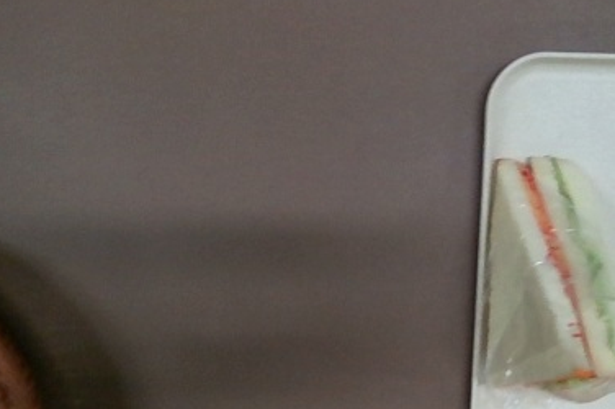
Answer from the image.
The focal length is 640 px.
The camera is 41 centimetres above the table.
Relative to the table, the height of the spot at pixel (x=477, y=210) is 0 centimetres.
